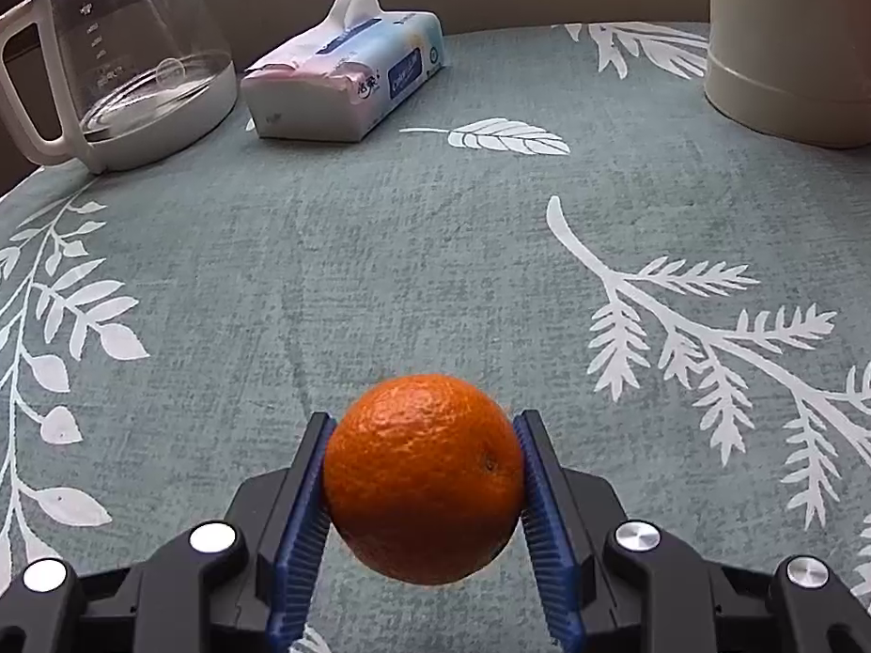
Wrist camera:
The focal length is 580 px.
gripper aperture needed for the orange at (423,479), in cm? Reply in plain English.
The width across the orange at (423,479) works out to 3.6 centimeters.
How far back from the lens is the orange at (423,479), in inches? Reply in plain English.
The orange at (423,479) appears at a camera distance of 3.6 inches.
